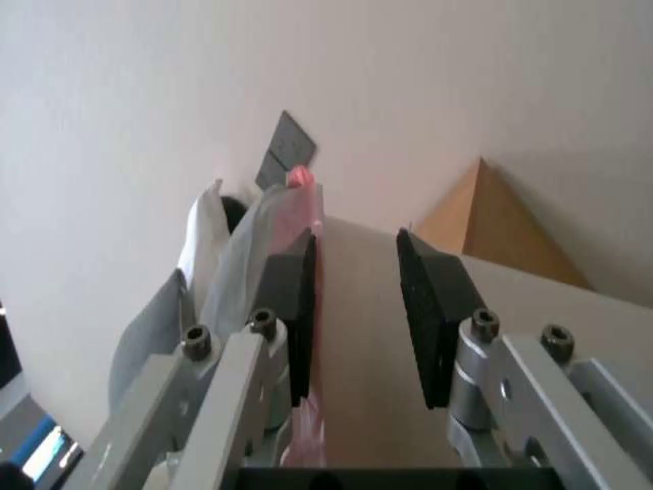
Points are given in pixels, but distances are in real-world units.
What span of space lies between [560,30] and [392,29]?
0.24 meters

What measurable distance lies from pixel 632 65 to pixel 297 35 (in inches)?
20.15

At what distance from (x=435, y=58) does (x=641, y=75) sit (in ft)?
0.90

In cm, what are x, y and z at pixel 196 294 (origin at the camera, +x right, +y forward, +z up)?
(-29.1, 74.2, -8.3)

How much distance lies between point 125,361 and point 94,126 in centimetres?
56.6

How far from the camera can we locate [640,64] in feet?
1.46

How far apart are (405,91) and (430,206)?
6.82 inches

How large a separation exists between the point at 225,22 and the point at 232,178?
0.27 meters

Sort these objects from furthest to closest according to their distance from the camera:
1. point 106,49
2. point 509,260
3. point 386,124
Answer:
point 106,49 > point 386,124 > point 509,260

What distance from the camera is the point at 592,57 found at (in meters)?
0.46

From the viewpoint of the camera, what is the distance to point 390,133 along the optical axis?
61.8 cm

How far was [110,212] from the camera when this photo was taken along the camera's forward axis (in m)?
1.09

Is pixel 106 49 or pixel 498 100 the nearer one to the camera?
pixel 498 100

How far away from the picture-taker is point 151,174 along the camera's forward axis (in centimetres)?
92.5

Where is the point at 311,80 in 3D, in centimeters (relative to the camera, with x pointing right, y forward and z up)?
(-2.9, 63.5, 23.8)

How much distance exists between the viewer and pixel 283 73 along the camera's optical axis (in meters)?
0.65

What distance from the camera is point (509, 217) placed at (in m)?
0.52

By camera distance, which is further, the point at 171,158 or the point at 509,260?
the point at 171,158

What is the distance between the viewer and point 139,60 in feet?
2.54

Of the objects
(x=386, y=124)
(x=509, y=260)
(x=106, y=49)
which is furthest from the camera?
(x=106, y=49)

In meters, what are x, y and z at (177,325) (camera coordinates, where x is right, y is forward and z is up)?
(-0.308, 0.681, -0.125)

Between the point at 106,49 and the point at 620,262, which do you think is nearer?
the point at 620,262

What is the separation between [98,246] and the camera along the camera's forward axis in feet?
3.97
